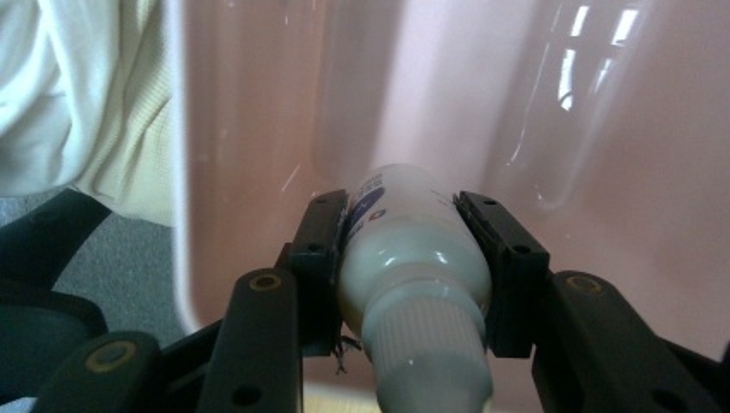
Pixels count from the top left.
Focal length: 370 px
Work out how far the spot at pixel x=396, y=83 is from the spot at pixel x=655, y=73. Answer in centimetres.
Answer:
11.3 cm
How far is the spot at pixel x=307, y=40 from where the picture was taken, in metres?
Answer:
0.174 m
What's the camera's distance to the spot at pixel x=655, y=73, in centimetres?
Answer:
16.3 cm
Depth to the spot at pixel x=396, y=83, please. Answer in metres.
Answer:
0.181 m
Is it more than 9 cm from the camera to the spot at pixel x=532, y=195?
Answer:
yes
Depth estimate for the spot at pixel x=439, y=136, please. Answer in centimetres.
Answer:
19.0 cm
